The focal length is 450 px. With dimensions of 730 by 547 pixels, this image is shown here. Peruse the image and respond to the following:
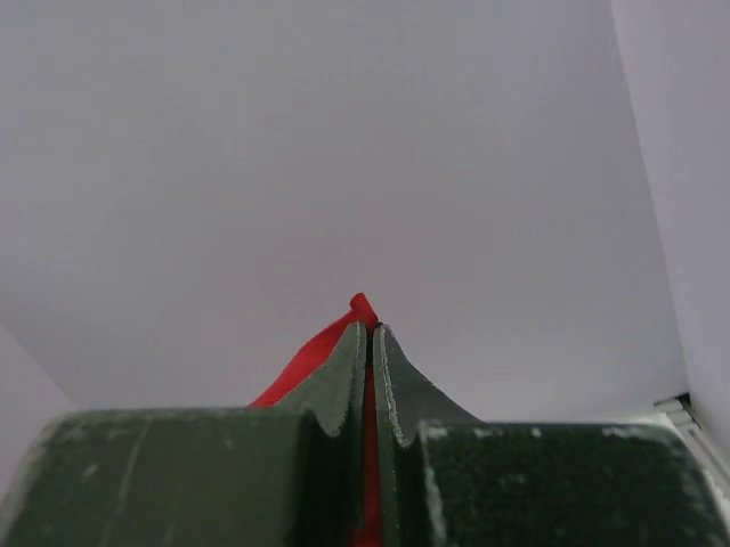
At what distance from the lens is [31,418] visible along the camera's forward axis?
883 mm

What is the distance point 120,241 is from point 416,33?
0.591 metres

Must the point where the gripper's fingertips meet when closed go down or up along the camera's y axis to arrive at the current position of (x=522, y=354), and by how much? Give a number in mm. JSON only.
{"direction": "down", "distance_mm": 119}

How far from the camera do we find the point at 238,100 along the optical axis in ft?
2.168

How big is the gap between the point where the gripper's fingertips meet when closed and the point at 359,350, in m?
0.030

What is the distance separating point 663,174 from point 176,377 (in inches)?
36.28

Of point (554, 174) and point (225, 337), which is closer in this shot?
point (554, 174)

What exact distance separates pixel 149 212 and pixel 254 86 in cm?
28.1

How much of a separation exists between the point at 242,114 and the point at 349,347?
639 mm

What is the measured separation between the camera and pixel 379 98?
64.9 centimetres

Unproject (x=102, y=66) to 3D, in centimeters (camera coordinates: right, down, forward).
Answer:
(-39.9, -31.4, 65.1)

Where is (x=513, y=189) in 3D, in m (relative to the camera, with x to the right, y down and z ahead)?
(0.217, -0.141, 0.695)

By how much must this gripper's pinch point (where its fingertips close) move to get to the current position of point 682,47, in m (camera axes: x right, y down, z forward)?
(0.349, -0.281, 0.350)

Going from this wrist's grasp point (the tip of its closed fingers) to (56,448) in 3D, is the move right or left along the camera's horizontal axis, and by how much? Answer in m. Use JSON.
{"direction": "left", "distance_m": 0.022}

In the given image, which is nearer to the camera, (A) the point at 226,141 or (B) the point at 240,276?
(A) the point at 226,141

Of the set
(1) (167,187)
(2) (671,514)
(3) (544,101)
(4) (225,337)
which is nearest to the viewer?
(2) (671,514)

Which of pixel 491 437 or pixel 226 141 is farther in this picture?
pixel 226 141

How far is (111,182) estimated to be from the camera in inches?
28.67

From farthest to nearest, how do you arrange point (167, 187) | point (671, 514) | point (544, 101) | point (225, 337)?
point (225, 337) → point (167, 187) → point (544, 101) → point (671, 514)

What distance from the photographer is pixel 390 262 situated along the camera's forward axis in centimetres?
76.1

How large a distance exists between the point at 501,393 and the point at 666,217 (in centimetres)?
41.8

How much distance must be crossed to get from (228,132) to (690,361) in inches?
33.65

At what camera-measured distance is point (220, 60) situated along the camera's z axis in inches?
25.11

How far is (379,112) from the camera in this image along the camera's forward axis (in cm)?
65.7

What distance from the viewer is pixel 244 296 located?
807 millimetres

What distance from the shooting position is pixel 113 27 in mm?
627

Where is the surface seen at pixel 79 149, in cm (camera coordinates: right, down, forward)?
(-47.1, -20.9, 70.8)
